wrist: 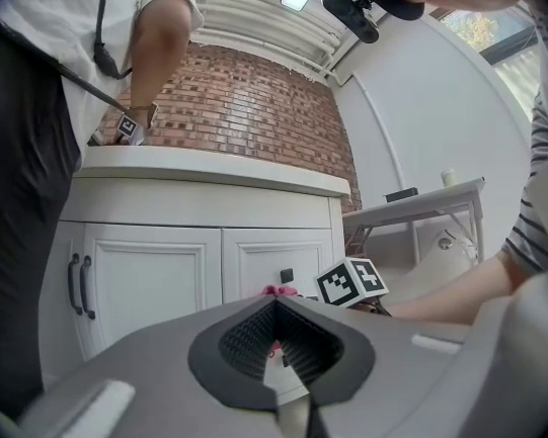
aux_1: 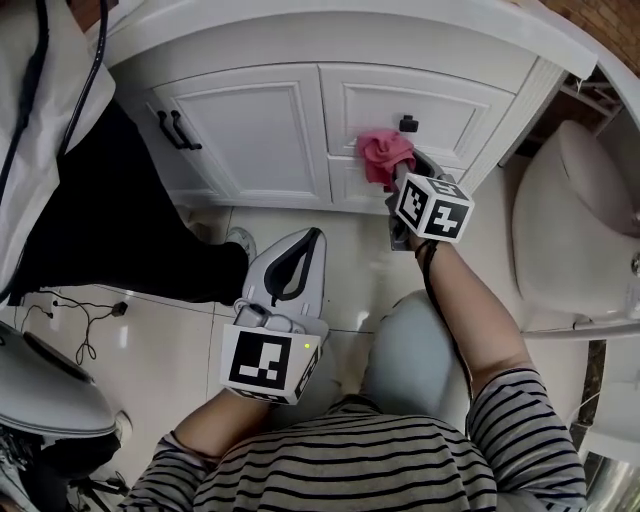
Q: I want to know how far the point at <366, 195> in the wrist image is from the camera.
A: 118.8cm
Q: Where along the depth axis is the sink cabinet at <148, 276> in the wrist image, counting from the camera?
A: 22.8cm
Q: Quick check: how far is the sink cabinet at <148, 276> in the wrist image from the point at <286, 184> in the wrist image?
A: 34.7cm
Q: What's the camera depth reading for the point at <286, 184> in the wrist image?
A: 34.9cm
